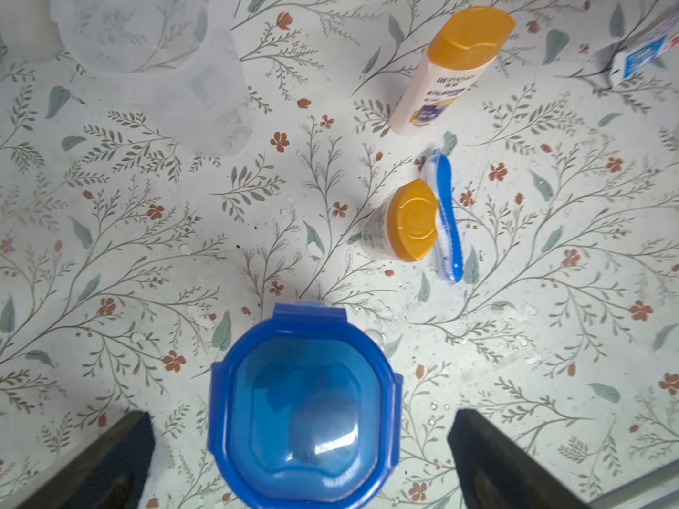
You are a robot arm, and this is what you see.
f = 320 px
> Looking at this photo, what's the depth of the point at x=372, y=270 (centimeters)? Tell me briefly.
28.5 centimeters or so.
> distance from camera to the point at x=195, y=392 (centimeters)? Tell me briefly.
27.5 centimeters or so.
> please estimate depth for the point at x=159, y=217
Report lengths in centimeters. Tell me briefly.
27.4 centimeters from the camera.
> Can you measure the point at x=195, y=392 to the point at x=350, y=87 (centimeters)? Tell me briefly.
About 28.8 centimeters.
